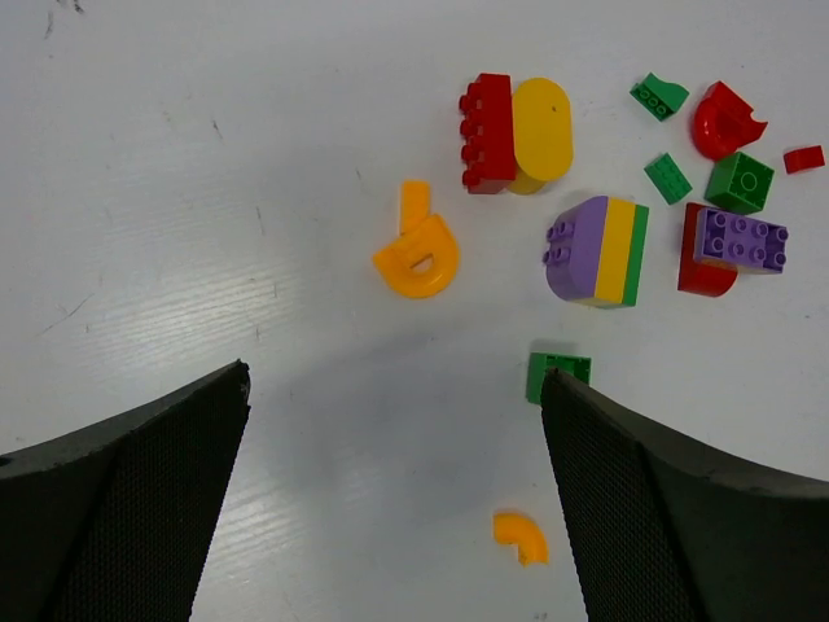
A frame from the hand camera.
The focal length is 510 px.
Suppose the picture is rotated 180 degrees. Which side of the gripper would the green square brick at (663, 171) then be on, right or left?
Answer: Left
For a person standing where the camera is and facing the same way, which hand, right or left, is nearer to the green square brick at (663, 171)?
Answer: Right
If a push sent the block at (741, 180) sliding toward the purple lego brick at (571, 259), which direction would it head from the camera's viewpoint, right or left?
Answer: Left
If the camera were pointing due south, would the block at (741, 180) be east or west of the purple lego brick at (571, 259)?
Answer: West
